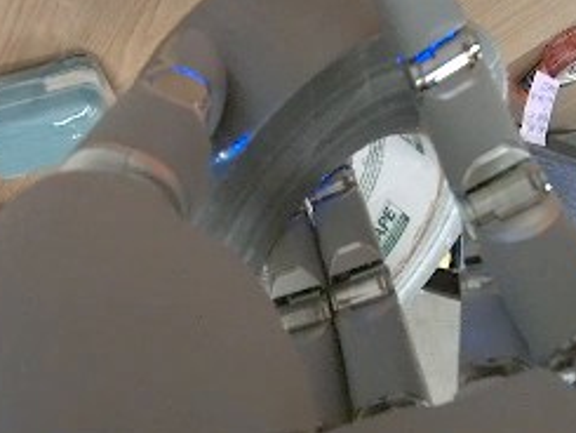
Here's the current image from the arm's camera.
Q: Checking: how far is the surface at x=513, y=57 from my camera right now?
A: Estimated at 22.2 in.
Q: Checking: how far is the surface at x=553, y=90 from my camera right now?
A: Estimated at 24.7 in.
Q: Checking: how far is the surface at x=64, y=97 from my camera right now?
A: Estimated at 13.0 in.
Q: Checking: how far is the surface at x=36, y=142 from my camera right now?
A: Estimated at 13.3 in.
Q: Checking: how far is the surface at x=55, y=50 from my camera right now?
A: Estimated at 13.0 in.
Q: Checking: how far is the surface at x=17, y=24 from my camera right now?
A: Estimated at 12.1 in.
